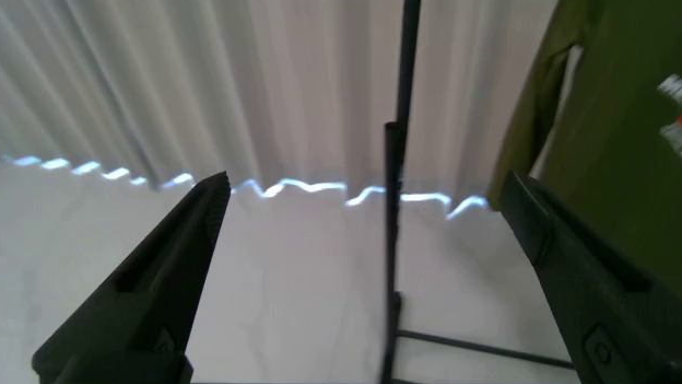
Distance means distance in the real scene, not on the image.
| d(pixel (437, 240), pixel (83, 182)) | 1.7 m |
| d(pixel (451, 210), pixel (259, 79)) | 0.9 m |
| d(pixel (373, 185), pixel (105, 190)) | 1.3 m |
| depth of pixel (83, 182) | 1.7 m |
| pixel (437, 240) distance from lens | 1.3 m |
| depth at pixel (451, 210) | 1.4 m |
